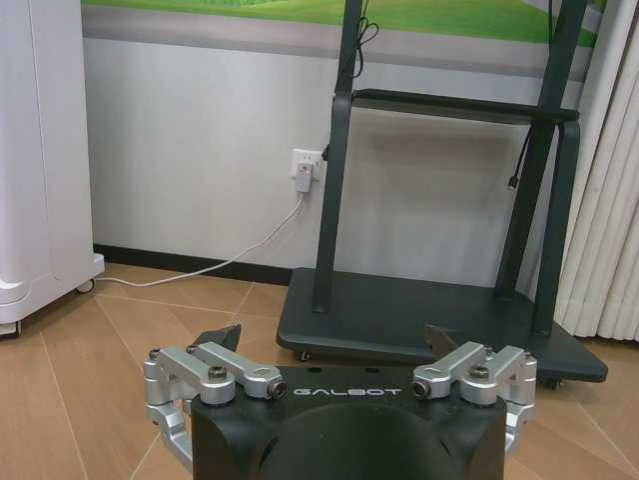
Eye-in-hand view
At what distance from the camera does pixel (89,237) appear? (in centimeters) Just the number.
102.0
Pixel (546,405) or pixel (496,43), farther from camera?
pixel (496,43)
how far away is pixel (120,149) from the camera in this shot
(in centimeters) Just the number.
121.7
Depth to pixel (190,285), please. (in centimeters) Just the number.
121.1
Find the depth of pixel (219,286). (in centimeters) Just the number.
122.8
